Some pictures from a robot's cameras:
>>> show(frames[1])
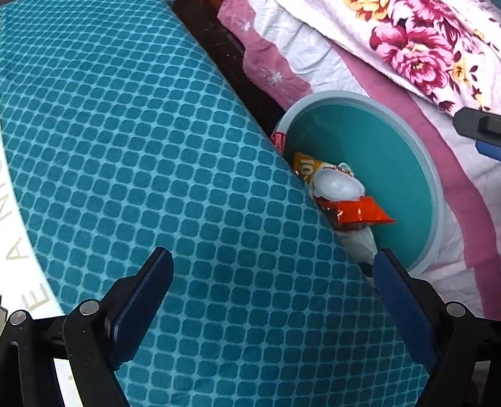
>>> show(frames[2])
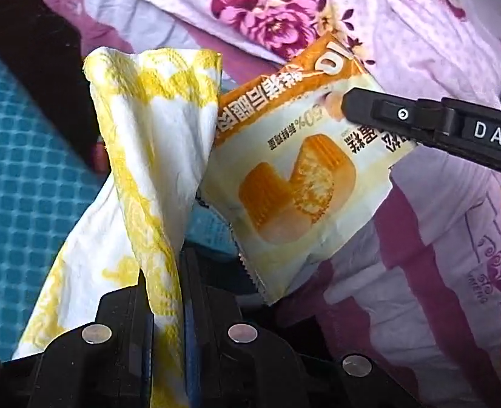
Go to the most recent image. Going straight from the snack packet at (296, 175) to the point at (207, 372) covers 133mm.
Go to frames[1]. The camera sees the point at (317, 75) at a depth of 470mm.
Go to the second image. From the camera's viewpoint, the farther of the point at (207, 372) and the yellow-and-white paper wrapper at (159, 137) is the yellow-and-white paper wrapper at (159, 137).
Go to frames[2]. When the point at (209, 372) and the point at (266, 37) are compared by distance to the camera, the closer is the point at (209, 372).
